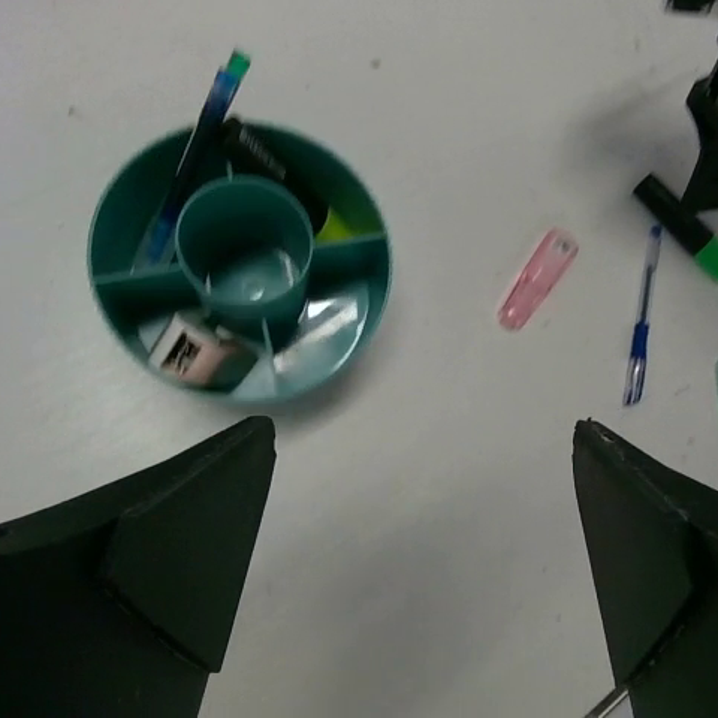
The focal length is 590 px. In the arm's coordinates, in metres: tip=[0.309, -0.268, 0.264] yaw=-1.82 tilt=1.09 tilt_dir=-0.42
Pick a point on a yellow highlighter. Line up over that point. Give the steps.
Yellow highlighter: pixel (281, 166)
Where the gripper would land: (323, 455)
Offset right in the picture ≈ -0.036 m
Offset up in the picture ≈ 0.151 m
Picture right, in the arm's axes = (cos(yaw), sin(yaw)) = (cos(-1.82), sin(-1.82)) = (-0.247, -0.969)
Picture up, in the arm's axes = (-sin(yaw), cos(yaw)) = (0.969, -0.247)
Move = offset right × picture right + offset up × picture up = -0.036 × (-0.247, -0.969) + 0.151 × (0.969, -0.247) = (0.155, -0.002) m
Goal = tip + move = (0.309, -0.268) + (0.155, -0.002) = (0.464, -0.270) m
Distance to move = √(0.155² + (-0.002)²) = 0.155 m
Lined up already (within 0.02 m)? 0.155 ≥ 0.02, so no
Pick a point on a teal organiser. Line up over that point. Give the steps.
Teal organiser: pixel (102, 255)
Where the gripper would land: (323, 455)
Offset right in the picture ≈ -0.120 m
Offset up in the picture ≈ 0.094 m
Picture right, in the arm's axes = (cos(yaw), sin(yaw)) = (cos(-1.82), sin(-1.82)) = (-0.247, -0.969)
Picture up, in the arm's axes = (-sin(yaw), cos(yaw)) = (0.969, -0.247)
Move = offset right × picture right + offset up × picture up = -0.120 × (-0.247, -0.969) + 0.094 × (0.969, -0.247) = (0.121, 0.093) m
Goal = tip + move = (0.309, -0.268) + (0.121, 0.093) = (0.430, -0.175) m
Distance to move = √(0.121² + 0.093²) = 0.153 m
Lined up already (within 0.02 m)? 0.153 ≥ 0.02, so no
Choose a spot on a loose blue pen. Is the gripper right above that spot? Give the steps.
Loose blue pen: pixel (640, 320)
Where the gripper would land: (323, 455)
Offset right in the picture ≈ 0.240 m
Offset up in the picture ≈ 0.104 m
Picture right, in the arm's axes = (cos(yaw), sin(yaw)) = (cos(-1.82), sin(-1.82)) = (-0.247, -0.969)
Picture up, in the arm's axes = (-sin(yaw), cos(yaw)) = (0.969, -0.247)
Move = offset right × picture right + offset up × picture up = 0.240 × (-0.247, -0.969) + 0.104 × (0.969, -0.247) = (0.041, -0.258) m
Goal = tip + move = (0.309, -0.268) + (0.041, -0.258) = (0.350, -0.526) m
Distance to move = √(0.041² + (-0.258)²) = 0.261 m
Lined up (within 0.02 m)? 0.261 ≥ 0.02, so no
